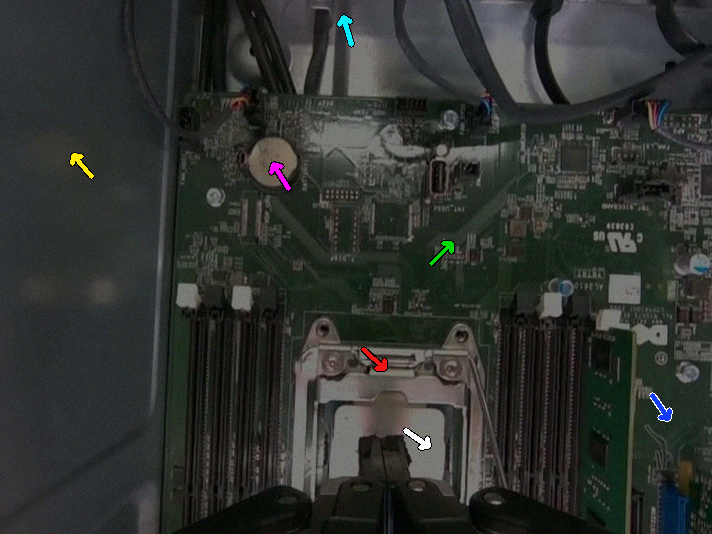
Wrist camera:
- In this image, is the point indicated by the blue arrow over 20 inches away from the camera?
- no
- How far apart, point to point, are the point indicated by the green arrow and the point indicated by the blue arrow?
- 4.5 inches
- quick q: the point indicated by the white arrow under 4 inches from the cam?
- no
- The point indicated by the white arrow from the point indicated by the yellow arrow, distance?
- 6.1 inches
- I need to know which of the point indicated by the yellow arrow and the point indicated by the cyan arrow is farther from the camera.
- the point indicated by the cyan arrow
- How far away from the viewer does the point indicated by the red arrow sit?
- 6.8 inches
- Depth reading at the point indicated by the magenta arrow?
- 6.9 inches
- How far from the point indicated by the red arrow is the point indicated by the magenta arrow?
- 3.6 inches
